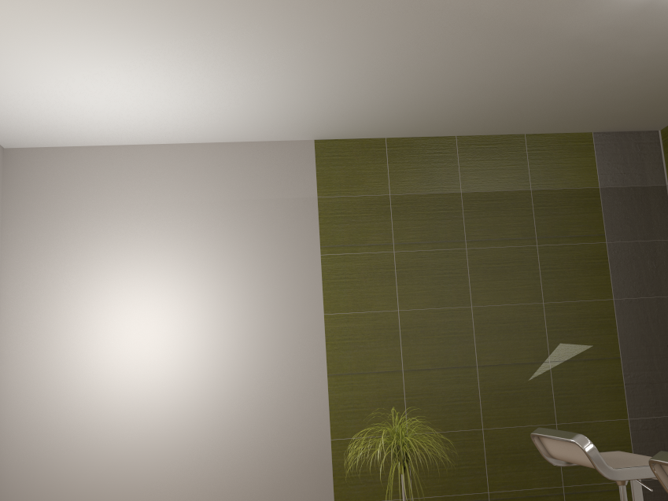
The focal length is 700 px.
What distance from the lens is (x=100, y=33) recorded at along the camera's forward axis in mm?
3322

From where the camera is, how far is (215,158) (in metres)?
4.93

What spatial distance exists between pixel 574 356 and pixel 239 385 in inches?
92.0

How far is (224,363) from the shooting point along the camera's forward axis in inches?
185

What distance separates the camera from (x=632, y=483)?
2.67m

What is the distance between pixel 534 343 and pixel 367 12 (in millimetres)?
2696

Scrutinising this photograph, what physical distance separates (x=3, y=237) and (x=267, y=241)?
1768 mm

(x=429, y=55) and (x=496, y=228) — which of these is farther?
(x=496, y=228)

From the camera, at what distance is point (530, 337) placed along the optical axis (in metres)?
4.88

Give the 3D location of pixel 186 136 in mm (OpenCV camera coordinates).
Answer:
(-1008, -782, 4794)

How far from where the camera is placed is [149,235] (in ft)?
15.7

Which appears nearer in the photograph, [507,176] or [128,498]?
[128,498]

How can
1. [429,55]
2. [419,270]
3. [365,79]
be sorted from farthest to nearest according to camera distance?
[419,270], [365,79], [429,55]

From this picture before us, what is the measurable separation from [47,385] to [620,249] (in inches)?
161

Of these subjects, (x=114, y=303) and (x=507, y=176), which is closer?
(x=114, y=303)

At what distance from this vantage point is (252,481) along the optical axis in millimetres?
4566

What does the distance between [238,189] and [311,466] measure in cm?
195

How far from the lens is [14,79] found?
12.3 ft

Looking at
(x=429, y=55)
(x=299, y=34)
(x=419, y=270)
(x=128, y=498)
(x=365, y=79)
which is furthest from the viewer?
(x=419, y=270)

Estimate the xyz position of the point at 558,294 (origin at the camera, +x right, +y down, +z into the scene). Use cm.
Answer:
(160, 31, 495)

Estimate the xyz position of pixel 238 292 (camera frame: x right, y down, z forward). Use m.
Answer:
(-0.65, 0.29, 4.78)

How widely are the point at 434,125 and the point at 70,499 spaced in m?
3.44

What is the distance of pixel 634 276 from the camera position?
502 cm
